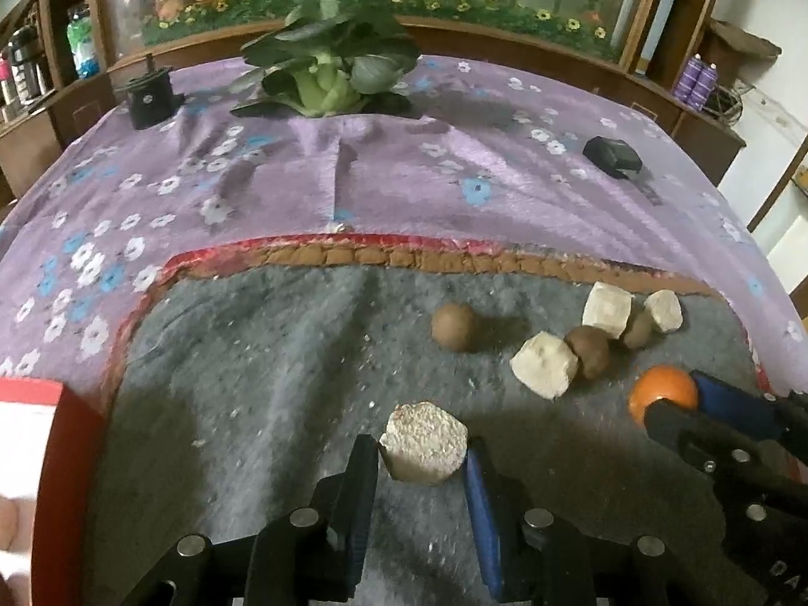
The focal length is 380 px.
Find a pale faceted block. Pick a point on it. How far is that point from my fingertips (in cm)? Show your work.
Where the fingertips would meet: pixel (417, 456), depth ≈ 13.1 cm
Pale faceted block: pixel (423, 450), depth ≈ 11.3 cm
Forward = object depth − fingertip depth = 11.3 − 13.1 = -1.8 cm
Right of the fingertips ≈ 0.2 cm
Down from the fingertips ≈ -0.7 cm
Distance = √(forward² + right² + down²) = √((-1.8)² + 0.2² + (-0.7)²) = 1.9 cm
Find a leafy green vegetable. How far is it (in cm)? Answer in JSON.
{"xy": [325, 70], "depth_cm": 24.1}
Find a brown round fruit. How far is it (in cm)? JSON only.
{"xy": [454, 327], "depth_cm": 15.2}
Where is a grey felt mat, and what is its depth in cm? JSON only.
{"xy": [276, 388], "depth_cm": 14.5}
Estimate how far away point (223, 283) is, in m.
0.17
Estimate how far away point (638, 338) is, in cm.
16.9
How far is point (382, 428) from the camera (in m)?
0.14
